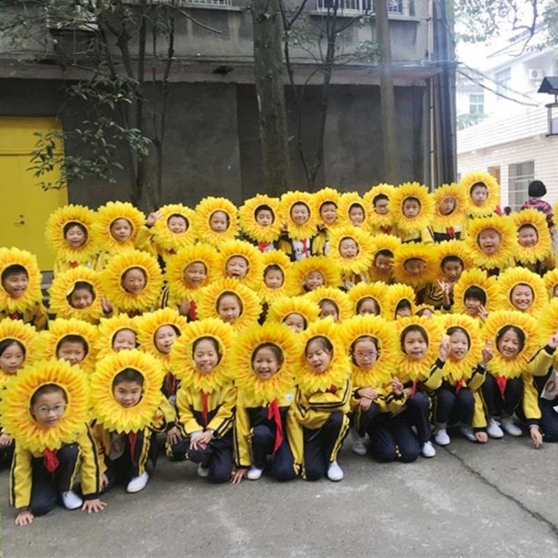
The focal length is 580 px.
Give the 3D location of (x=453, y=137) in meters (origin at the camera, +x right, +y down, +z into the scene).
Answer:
(2.85, -2.33, 9.52)

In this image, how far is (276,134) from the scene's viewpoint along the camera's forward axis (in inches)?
243

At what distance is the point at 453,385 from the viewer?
4.02m

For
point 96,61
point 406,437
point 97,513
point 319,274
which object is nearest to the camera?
point 97,513

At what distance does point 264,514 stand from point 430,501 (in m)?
0.93

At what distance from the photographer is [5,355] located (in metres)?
3.83

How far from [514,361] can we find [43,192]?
24.2 feet

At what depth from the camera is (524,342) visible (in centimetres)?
402

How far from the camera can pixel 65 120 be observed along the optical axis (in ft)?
28.6

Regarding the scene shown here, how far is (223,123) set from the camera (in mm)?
9445

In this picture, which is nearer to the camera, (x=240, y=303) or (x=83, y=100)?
(x=240, y=303)

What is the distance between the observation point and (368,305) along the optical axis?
4609 mm

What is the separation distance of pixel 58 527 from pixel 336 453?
5.46 feet

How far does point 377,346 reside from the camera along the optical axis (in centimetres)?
378

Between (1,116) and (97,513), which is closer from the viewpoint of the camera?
(97,513)

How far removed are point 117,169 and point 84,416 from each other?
6.27 meters

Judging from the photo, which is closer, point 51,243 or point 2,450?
point 2,450

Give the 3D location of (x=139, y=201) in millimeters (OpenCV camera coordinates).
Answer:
(-1749, -978, 7293)

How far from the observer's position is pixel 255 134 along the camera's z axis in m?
9.89

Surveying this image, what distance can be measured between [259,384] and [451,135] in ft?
23.8

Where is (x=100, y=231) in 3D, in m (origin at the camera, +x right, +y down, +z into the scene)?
(-1.60, -0.43, 5.19)

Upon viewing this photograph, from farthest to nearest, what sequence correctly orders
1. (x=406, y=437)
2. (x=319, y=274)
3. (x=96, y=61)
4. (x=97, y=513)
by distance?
(x=96, y=61) > (x=319, y=274) > (x=406, y=437) > (x=97, y=513)

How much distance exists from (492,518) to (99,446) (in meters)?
2.30
